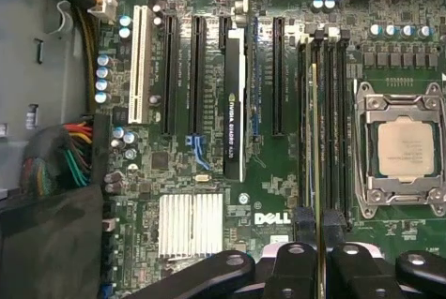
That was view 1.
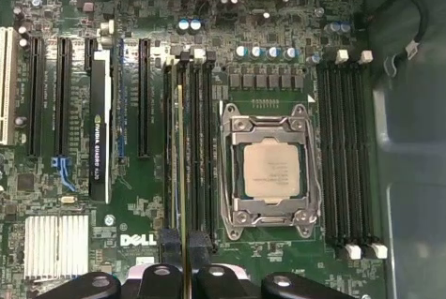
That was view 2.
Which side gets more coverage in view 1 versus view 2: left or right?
left
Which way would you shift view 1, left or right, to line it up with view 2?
left
